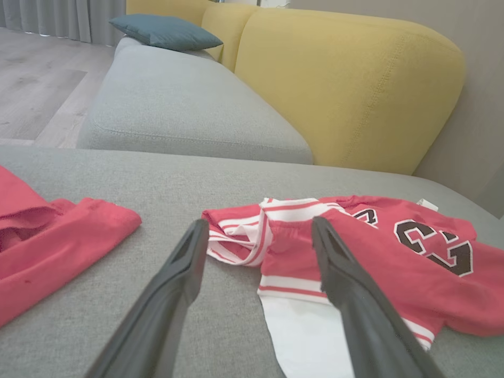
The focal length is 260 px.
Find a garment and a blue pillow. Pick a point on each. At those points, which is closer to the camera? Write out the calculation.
Garment: pixel (8, 243), depth: about 17.3 cm
Blue pillow: pixel (167, 32), depth: about 138.0 cm
Depths: 17.3 < 138.0
Answer: garment
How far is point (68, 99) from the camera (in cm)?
139.6
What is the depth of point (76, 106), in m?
1.346
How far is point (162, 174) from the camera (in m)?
0.340
